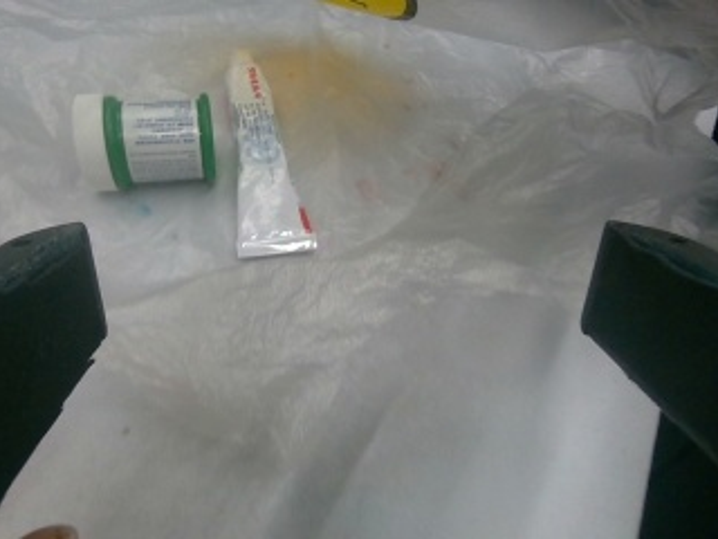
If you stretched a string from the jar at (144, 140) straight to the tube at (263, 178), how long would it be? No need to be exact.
roughly 5cm
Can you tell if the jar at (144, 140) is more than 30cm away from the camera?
no
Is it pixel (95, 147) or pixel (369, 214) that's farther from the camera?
I'd go with pixel (369, 214).
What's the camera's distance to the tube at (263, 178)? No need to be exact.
It's roughly 22cm from the lens.
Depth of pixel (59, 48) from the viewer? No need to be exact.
It's about 26cm away.
